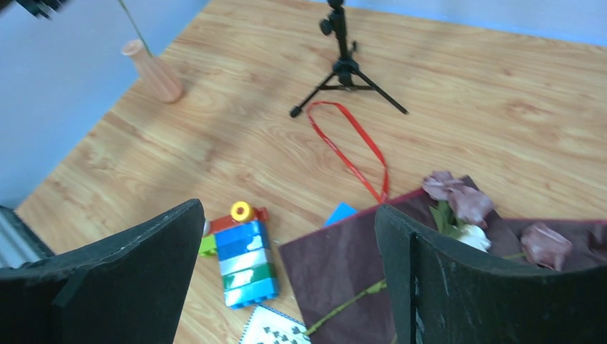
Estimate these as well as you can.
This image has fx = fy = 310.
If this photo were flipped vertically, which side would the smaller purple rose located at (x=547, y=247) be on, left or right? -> right
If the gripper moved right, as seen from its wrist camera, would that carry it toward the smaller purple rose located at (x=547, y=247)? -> yes
